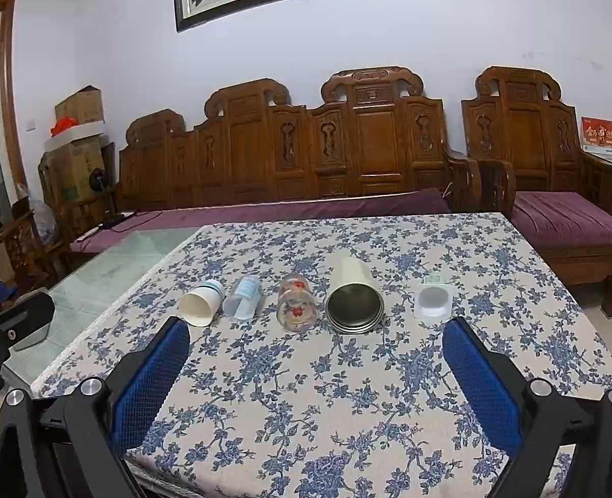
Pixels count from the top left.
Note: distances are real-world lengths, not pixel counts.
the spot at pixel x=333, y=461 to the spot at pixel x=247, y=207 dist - 1.45 m.
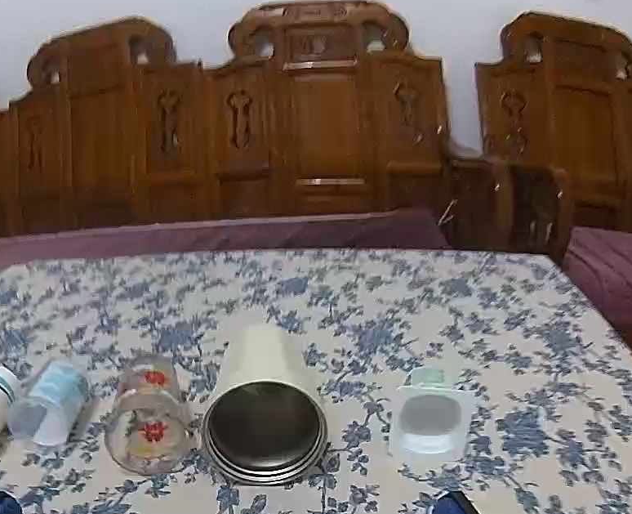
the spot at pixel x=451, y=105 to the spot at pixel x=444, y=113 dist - 0.07 m.
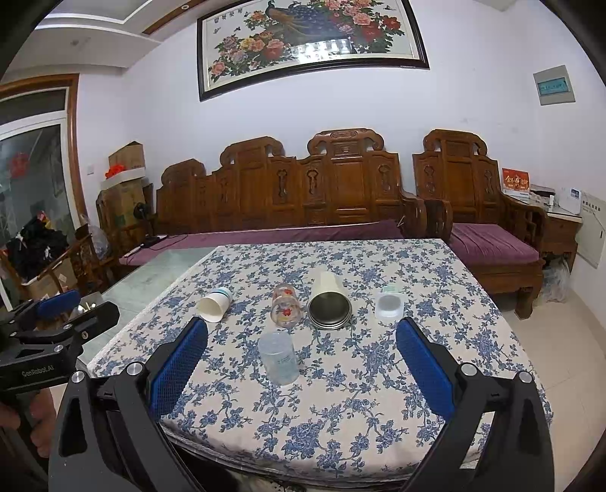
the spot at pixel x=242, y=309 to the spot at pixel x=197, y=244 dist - 1.13 m.
